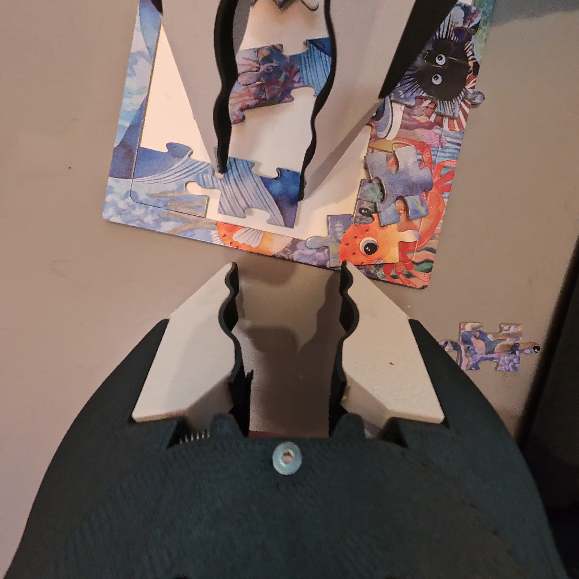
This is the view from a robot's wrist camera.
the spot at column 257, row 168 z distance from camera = 15.7cm
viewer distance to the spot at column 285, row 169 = 15.8cm
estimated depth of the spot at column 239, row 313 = 16.2cm
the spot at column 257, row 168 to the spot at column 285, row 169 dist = 1.8cm
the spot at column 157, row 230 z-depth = 15.5cm
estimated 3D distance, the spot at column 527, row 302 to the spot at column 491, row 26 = 18.9cm
